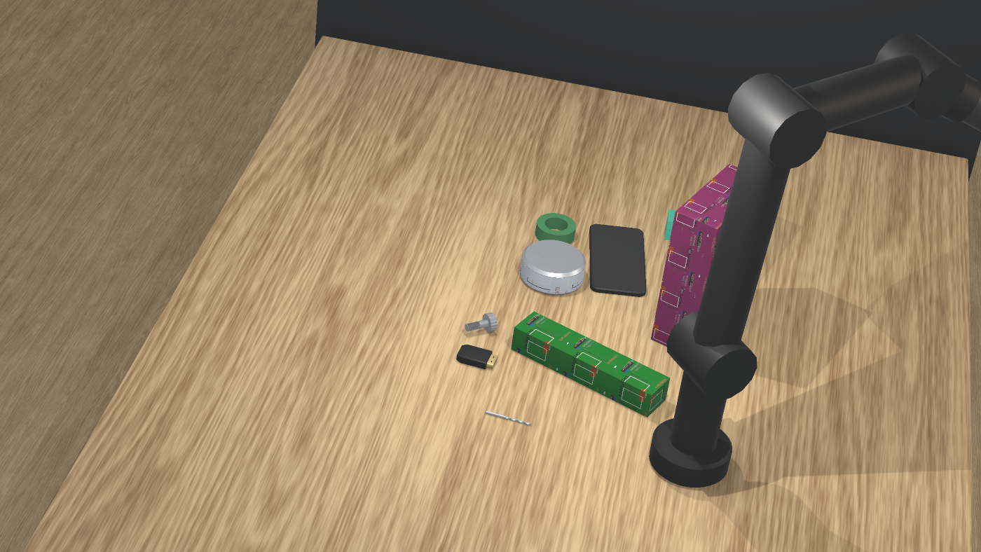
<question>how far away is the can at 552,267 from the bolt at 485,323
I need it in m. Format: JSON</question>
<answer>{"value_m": 0.14}</answer>
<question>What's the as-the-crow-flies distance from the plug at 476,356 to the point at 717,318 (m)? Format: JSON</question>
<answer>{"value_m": 0.38}</answer>
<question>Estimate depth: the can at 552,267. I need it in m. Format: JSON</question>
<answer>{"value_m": 2.55}</answer>
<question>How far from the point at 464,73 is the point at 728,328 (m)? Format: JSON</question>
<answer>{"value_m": 0.98}</answer>
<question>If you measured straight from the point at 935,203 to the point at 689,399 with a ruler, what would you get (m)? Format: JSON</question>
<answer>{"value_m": 0.79}</answer>
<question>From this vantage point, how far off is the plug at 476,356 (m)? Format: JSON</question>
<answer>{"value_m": 2.42}</answer>
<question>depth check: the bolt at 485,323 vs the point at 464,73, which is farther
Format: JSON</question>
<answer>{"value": "point at 464,73"}</answer>
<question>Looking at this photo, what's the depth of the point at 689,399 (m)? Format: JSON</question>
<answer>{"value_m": 2.23}</answer>
